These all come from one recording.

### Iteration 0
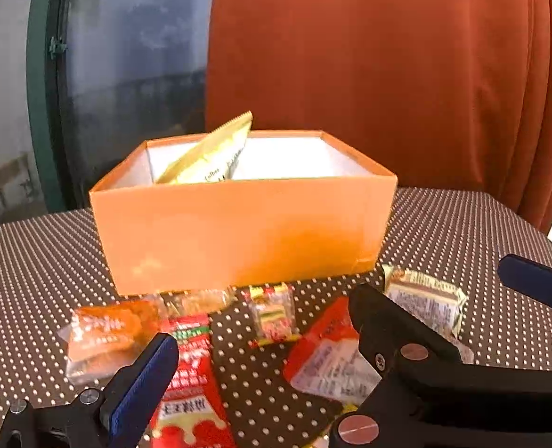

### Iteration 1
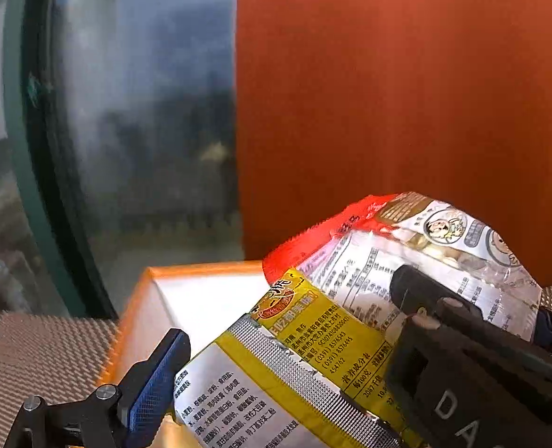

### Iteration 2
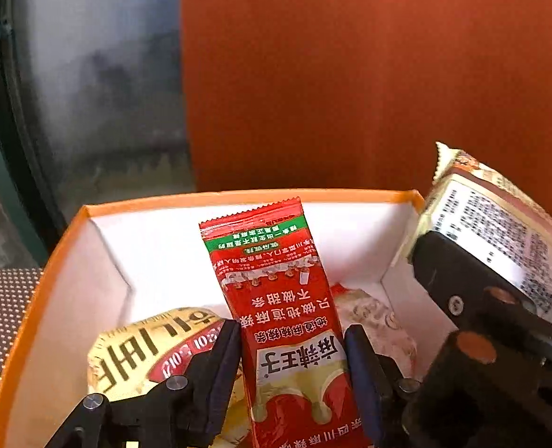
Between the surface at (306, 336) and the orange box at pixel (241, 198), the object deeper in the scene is the orange box at pixel (241, 198).
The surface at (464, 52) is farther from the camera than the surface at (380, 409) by 9.5cm.
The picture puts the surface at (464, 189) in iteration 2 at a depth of 10.7cm.
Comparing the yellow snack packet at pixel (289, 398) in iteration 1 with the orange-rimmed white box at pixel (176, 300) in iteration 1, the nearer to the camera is the yellow snack packet.
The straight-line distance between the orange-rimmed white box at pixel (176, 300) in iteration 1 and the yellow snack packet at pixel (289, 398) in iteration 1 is 23.4cm.
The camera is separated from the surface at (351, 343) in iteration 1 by 8.9cm.
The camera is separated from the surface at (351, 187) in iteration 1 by 26.7cm.
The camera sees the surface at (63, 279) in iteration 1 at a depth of 45.1cm.
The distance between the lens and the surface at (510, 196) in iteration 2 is 9.9cm.
